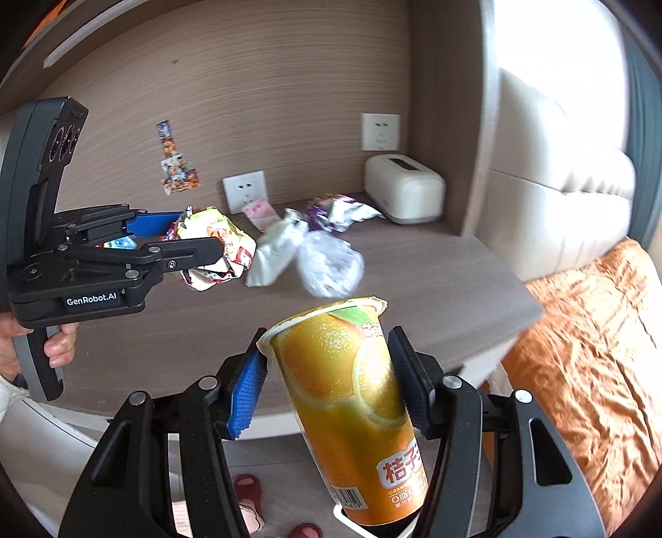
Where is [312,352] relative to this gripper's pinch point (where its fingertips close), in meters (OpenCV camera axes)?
(-0.008, -0.008, -0.043)

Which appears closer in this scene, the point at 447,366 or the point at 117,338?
the point at 447,366

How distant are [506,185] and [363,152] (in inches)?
13.78

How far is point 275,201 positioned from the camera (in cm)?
53.4

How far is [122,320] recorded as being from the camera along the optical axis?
0.29 m

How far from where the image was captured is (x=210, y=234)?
0.503 feet

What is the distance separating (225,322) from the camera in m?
0.29

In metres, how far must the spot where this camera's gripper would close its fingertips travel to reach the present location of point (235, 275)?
0.09

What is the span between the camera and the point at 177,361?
245mm

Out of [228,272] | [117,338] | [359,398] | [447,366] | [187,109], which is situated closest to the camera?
[359,398]

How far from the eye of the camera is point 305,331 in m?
0.09

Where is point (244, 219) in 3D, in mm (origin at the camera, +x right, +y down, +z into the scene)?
(-177, -107, 494)

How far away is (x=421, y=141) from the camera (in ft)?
1.49

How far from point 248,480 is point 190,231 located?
3.174ft

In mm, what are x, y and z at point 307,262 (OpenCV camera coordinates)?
(-29, -12, 318)

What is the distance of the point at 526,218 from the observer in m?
0.48

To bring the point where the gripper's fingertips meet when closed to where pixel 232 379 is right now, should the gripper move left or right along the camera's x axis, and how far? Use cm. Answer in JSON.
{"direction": "left", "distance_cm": 3.5}

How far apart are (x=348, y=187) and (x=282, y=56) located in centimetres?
32.7

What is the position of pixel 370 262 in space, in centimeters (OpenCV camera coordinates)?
(5.8, -1.3, 36.8)

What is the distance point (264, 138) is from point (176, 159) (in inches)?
7.50

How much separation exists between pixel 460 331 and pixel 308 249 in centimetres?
21.4

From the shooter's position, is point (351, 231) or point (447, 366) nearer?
point (447, 366)

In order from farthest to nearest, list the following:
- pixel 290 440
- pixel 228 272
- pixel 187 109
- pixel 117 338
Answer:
pixel 290 440
pixel 187 109
pixel 117 338
pixel 228 272

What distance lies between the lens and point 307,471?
718mm

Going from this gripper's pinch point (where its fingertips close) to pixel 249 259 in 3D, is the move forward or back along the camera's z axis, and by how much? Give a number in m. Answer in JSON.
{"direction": "forward", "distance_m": 0.053}

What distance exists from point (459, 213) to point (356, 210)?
190mm

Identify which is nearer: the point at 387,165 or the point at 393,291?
the point at 393,291
